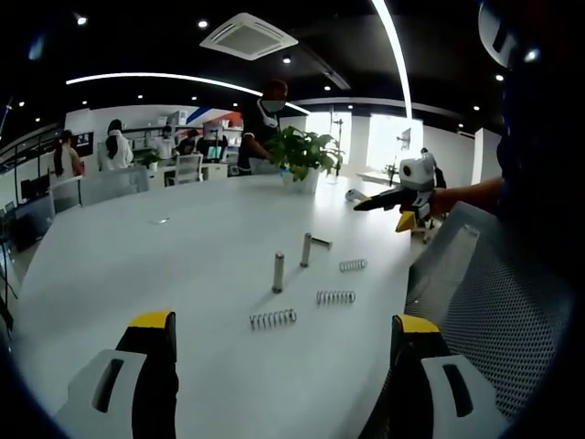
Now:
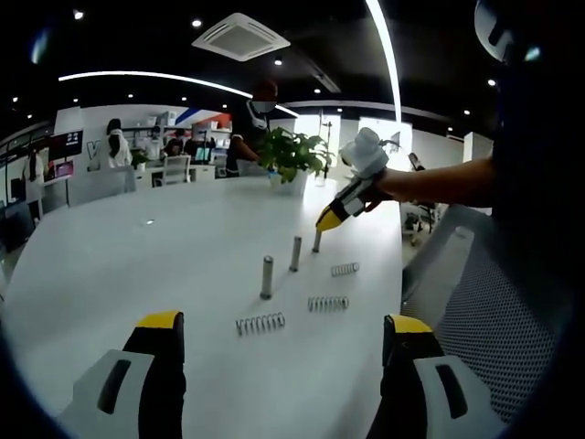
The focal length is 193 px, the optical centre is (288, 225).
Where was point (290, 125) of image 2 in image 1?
[301, 123]
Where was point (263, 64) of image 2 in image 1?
[272, 62]
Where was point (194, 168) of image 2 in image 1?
[206, 167]
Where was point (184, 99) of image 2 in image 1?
[194, 98]
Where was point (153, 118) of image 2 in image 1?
[163, 118]
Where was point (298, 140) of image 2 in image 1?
[309, 139]
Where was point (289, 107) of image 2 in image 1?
[299, 105]
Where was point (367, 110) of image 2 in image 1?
[378, 106]
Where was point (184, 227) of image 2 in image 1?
[198, 225]
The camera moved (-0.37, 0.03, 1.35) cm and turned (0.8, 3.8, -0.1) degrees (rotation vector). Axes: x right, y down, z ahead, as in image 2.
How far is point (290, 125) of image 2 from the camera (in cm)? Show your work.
Match in image 1: (301, 123)
Lens distortion: too large to triangulate
Estimated depth ≈ 551.9 cm
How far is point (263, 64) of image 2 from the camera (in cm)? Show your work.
Match in image 1: (272, 62)
Lens distortion: too large to triangulate
Estimated depth ≈ 303.7 cm
